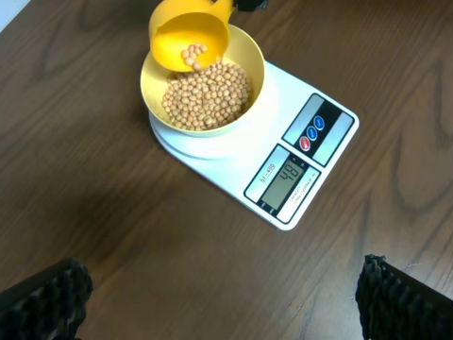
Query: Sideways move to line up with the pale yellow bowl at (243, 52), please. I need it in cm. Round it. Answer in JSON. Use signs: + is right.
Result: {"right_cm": 2}
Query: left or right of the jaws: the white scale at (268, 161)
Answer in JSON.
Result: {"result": "right"}
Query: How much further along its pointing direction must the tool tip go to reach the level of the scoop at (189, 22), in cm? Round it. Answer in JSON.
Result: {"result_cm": 19}
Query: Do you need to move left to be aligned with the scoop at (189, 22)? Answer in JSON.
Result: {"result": true}
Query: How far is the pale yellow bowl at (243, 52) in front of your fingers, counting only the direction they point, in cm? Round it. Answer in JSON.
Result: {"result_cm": 26}
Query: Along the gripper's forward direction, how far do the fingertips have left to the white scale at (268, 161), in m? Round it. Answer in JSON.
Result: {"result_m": 0.22}
